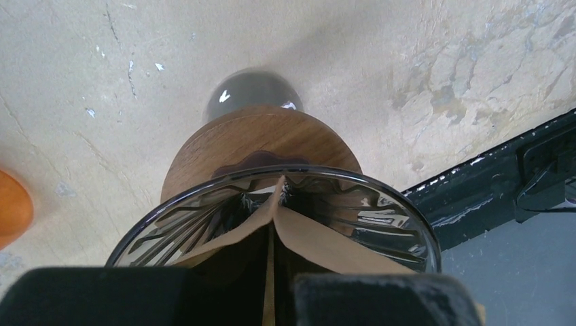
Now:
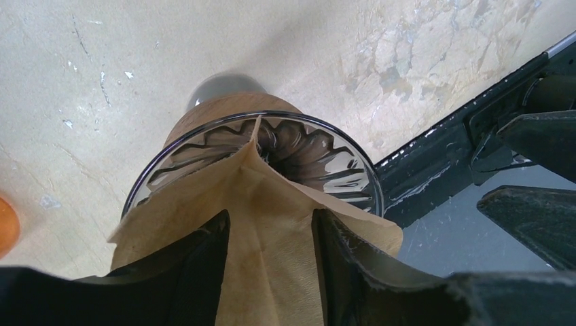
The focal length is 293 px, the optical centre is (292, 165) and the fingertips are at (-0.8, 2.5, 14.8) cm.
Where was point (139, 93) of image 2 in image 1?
[168, 87]
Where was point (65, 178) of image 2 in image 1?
[83, 168]
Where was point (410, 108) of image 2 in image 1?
[460, 132]
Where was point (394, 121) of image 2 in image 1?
[439, 145]
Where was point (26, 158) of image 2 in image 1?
[44, 144]
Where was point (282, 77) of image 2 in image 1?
[324, 85]
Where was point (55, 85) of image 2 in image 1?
[80, 70]
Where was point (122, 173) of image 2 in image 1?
[141, 169]
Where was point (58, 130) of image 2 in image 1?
[80, 118]
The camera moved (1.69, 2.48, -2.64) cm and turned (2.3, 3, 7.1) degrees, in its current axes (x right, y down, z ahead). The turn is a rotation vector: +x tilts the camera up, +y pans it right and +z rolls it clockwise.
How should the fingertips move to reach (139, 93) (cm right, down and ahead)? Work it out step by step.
Match in image 1: (168, 87)
Lens distortion: small
Corrected for the turn = (168, 87) rotated by (-2.3, -3, -7.1) degrees = (143, 115)
Shift in y = 115 - 93 = 22 px
Pixels from centre = 115 - 165 = -50 px
Depth = (focal length * move down - pixels from centre * move ahead) / shift = (293 * 2.48 - (-50) * (-2.64)) / 22 = (726.64 - 132) / 22 = 594.64 / 22 = 27.0 cm
Right of the camera = (x - centre x) * depth / focal length = (139 - 292) * 27.0 / 293 = -14.1 cm
Down from the camera = (y - centre y) * depth / focal length = (93 - 165) * 27.0 / 293 = -6.6 cm
From the fingertips = (right, down, depth) - fingertips = (-14.1, -6.6, 27.0) - (-0.8, 2.5, 14.8) = (-13.3, -9.1, 12.2) cm
Would closing now pinch that exact spot? no
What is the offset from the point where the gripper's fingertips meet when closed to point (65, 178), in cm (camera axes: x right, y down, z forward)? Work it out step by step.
Match in image 1: (83, 168)
Lens distortion: small
Corrected for the turn = (83, 168) rotated by (-2.3, -3, -7.1) degrees = (61, 208)
Shift in y = 208 - 178 = 30 px
Pixels from centre = 208 - 165 = 43 px
Depth = (focal length * move down - pixels from centre * move ahead) / shift = (293 * 2.48 - 43 * (-2.64)) / 30 = (726.64 - (-113.52)) / 30 = 840.16 / 30 = 28.0 cm
Right of the camera ≈ -22.0 cm
Down from the camera ≈ 1.3 cm
From the fingertips = (right, down, depth) - fingertips = (-22.0, 1.3, 28.0) - (-0.8, 2.5, 14.8) = (-21.2, -1.2, 13.2) cm
Would closing now pinch that exact spot? no
